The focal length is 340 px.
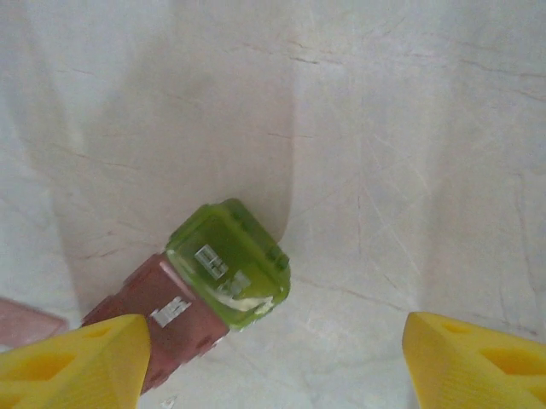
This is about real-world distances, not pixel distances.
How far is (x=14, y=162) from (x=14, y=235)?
37 mm

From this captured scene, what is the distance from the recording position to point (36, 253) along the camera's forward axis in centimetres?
16.1

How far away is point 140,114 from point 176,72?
23mm

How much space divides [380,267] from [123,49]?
13.0 cm

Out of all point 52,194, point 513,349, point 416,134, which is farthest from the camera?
point 52,194

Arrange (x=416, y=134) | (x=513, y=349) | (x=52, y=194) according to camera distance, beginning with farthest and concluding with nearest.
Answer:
(x=52, y=194) > (x=416, y=134) > (x=513, y=349)

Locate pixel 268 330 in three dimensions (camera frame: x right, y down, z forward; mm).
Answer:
(0, 53, 142)

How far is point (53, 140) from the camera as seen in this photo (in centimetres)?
14.5

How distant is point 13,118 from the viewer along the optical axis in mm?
147

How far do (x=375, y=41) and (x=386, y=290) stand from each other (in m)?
0.089

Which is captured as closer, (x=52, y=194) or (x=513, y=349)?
(x=513, y=349)

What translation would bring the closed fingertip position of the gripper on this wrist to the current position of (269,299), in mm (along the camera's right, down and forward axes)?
(-1, -4, 19)

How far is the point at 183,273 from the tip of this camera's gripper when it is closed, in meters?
0.041

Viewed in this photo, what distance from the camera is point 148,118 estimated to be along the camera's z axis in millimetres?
133

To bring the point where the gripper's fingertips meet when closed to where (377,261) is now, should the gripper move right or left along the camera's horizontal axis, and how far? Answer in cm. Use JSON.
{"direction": "right", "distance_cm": 3.9}

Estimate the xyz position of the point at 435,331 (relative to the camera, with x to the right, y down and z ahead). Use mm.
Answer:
(38, 29, 77)

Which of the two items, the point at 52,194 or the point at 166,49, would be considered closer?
the point at 166,49

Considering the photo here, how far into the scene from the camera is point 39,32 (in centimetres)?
13.5

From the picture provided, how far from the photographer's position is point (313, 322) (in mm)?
137

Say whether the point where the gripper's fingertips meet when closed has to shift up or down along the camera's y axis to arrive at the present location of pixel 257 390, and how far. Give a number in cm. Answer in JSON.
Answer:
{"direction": "down", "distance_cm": 4.9}

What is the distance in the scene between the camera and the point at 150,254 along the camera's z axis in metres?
0.147

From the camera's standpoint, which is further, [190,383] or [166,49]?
[190,383]

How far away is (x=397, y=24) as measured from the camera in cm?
10.7

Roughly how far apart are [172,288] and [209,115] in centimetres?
6.6

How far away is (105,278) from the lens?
15.6 centimetres

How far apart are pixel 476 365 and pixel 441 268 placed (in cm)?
6.3

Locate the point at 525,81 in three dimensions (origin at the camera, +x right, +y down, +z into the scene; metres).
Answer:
(0.080, -0.039, 0.103)
